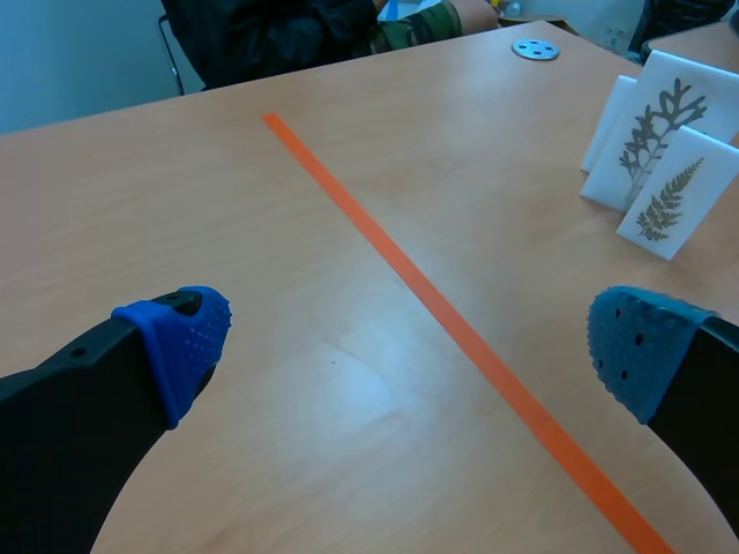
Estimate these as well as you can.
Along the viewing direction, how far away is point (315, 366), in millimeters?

About 326 mm.

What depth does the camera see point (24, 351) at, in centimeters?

About 32.3 cm.

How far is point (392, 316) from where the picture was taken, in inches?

About 14.0 in.

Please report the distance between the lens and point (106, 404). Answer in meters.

About 0.075 m.

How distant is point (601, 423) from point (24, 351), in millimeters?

About 408 mm.

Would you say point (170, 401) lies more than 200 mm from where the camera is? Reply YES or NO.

NO.

